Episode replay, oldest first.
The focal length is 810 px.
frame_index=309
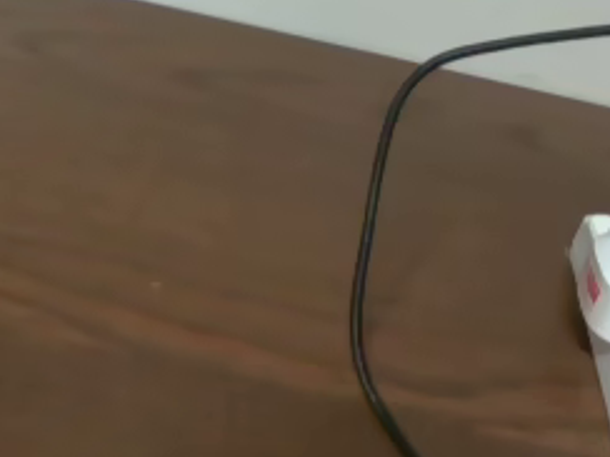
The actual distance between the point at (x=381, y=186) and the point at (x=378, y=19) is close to 194 mm.
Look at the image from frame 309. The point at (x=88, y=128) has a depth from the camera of 462 mm.
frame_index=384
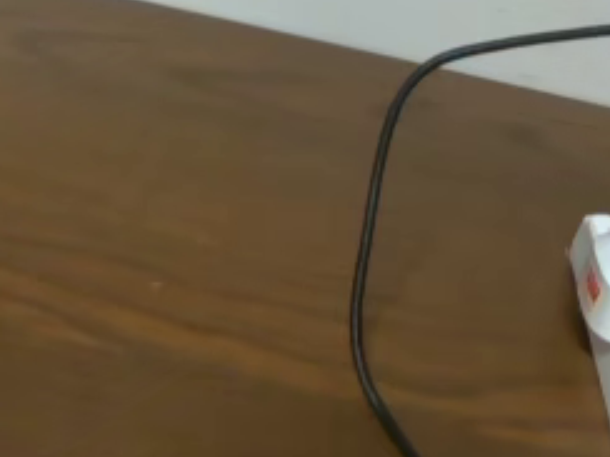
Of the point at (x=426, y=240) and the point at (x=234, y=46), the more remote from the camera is the point at (x=234, y=46).
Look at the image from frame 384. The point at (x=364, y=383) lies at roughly 336 mm from the camera.
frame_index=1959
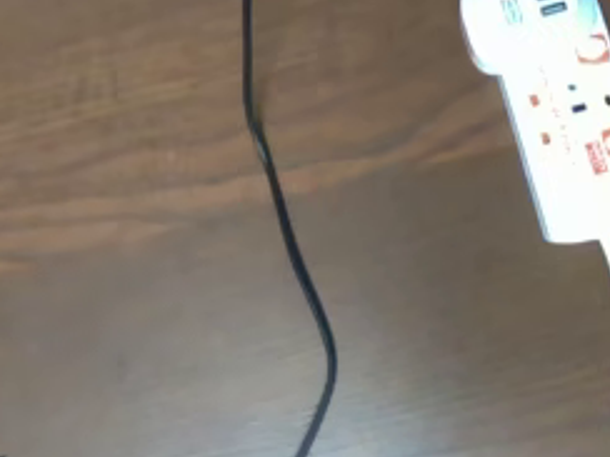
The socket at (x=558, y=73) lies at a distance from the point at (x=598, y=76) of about 23 mm.
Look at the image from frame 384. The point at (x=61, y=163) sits 430 mm from the camera.
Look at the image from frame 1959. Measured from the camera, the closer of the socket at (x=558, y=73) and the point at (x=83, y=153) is the socket at (x=558, y=73).
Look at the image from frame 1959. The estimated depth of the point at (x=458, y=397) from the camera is 466 mm.
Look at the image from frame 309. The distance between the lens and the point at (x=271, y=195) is 436 mm.
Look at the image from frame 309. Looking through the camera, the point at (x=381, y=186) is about 456 mm away.
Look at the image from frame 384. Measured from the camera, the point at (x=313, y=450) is 306 mm away.
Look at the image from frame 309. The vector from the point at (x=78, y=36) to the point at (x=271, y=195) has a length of 213 mm.
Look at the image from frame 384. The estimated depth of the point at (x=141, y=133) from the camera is 465 mm.
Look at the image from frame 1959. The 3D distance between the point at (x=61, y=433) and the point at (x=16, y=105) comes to 201 mm.
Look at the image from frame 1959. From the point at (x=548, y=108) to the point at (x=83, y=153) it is 278 mm.
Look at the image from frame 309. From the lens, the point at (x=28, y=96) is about 479 mm away.
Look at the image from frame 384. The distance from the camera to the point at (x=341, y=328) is 361 mm.
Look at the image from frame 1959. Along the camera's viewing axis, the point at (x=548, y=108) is 439 mm out.
